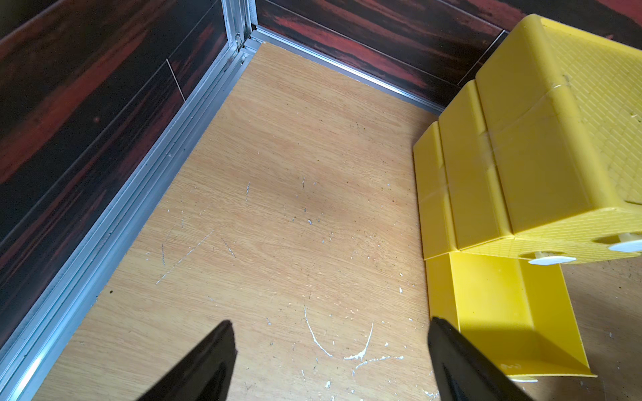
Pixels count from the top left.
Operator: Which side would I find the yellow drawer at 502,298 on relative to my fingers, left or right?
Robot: Right
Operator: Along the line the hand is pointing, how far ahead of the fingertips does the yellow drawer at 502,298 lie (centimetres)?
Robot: 19.5 centimetres
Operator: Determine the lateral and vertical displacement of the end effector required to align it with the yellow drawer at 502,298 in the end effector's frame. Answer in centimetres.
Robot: Right 28.0 centimetres, down 20.4 centimetres
